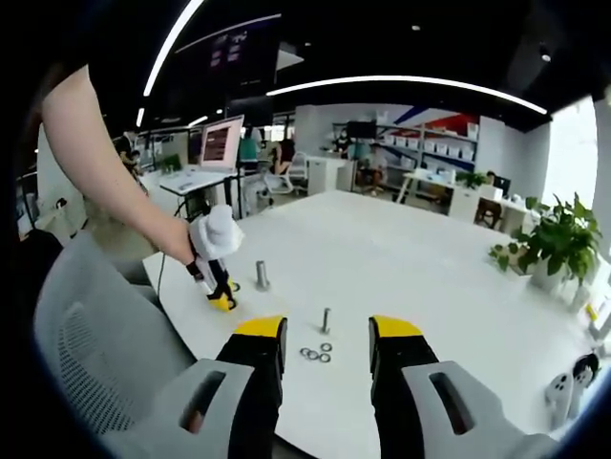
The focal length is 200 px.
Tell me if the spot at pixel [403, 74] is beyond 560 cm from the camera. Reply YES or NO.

NO.

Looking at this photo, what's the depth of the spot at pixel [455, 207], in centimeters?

About 232.4 cm.

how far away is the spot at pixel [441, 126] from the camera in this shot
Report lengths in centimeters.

About 396.5 cm.

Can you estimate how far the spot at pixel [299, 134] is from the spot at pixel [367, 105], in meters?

About 2.413 m.

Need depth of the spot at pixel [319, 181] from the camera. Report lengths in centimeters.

About 363.2 cm.

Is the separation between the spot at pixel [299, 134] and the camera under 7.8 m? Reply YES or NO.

YES.

